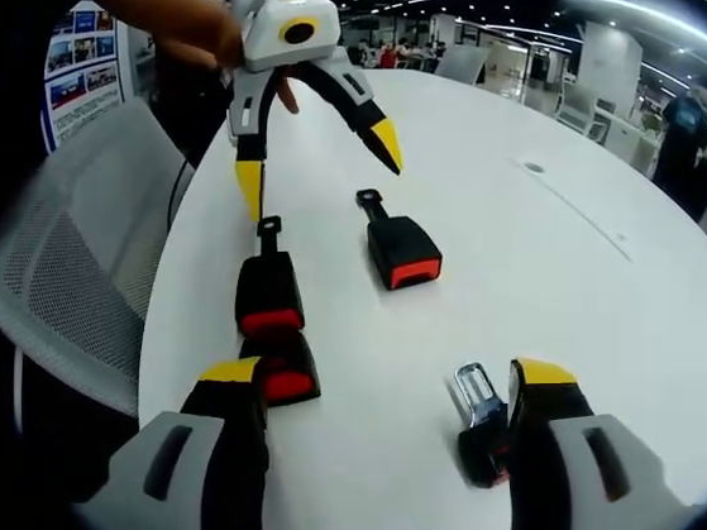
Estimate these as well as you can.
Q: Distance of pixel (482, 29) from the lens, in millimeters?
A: The depth is 3568 mm.
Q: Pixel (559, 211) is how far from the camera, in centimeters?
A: About 28.7 cm from the camera.
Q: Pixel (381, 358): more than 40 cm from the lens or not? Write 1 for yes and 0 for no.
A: 0
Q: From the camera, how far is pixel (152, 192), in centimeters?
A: I'd say 33.1 cm.
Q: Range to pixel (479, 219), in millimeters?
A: 279 mm.
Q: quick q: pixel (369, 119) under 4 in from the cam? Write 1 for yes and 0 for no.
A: 0
